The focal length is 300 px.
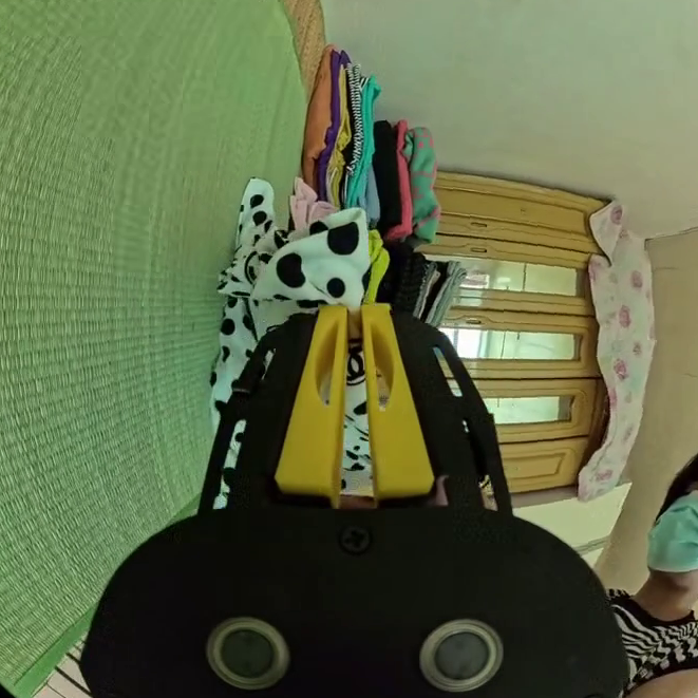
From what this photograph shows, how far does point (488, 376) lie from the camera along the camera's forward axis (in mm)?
1526

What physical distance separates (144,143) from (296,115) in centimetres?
46.9

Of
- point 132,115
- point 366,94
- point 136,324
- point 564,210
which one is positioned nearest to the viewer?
point 132,115

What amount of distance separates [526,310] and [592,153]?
2.943 feet

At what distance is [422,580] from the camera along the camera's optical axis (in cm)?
4.5

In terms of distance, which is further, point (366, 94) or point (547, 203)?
point (547, 203)

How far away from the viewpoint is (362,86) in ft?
1.933

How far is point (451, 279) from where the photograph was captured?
112.2 cm

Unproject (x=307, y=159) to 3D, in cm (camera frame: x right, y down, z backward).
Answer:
(-9.7, -42.9, -59.0)

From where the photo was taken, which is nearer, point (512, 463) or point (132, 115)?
point (132, 115)

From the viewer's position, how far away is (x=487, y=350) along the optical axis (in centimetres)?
152.2

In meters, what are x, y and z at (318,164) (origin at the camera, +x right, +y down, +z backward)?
(-0.074, -0.424, -0.602)

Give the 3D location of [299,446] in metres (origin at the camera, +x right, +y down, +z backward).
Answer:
(-0.013, 0.025, -0.073)

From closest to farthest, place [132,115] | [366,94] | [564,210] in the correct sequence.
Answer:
[132,115], [366,94], [564,210]

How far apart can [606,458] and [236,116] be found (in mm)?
2287

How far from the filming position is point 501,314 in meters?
1.463

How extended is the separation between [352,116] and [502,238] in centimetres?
111.6

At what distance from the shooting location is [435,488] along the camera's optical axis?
0.065m

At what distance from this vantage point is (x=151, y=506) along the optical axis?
0.680 feet

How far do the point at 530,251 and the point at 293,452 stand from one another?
1725mm

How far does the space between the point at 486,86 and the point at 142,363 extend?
1200 mm

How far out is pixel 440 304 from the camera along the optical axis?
112.8 cm

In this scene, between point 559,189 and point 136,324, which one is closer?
point 136,324
